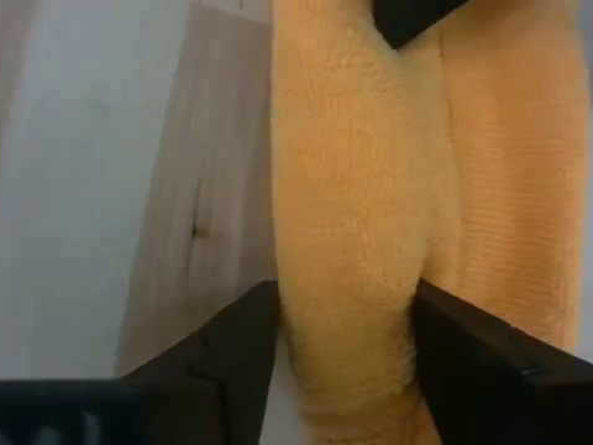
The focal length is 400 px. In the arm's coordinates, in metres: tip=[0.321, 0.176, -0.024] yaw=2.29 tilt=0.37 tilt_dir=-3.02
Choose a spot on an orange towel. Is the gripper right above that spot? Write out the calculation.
Orange towel: at (430, 131)
Spot straight below the gripper: (336, 292)
Error right in the picture: about 0.023 m
Error up in the picture: about 0.043 m
Picture right, in the arm's axes = (cos(yaw), sin(yaw)) = (cos(2.29), sin(2.29)) = (-0.659, 0.752)
Picture up, in the arm's axes = (-sin(yaw), cos(yaw)) = (-0.752, -0.659)
Move = error right * picture right + error up * picture up = 0.023 * (-0.659, 0.752) + 0.043 * (-0.752, -0.659) = (-0.047, -0.011) m
Target = tip + move = (0.321, 0.176) + (-0.047, -0.011) = (0.274, 0.165) m
Length of the move = sqrt((-0.047)^2 + (-0.011)^2) = 0.048 m
Lined up (within 0.02 m)? 0.048 >= 0.02, so no
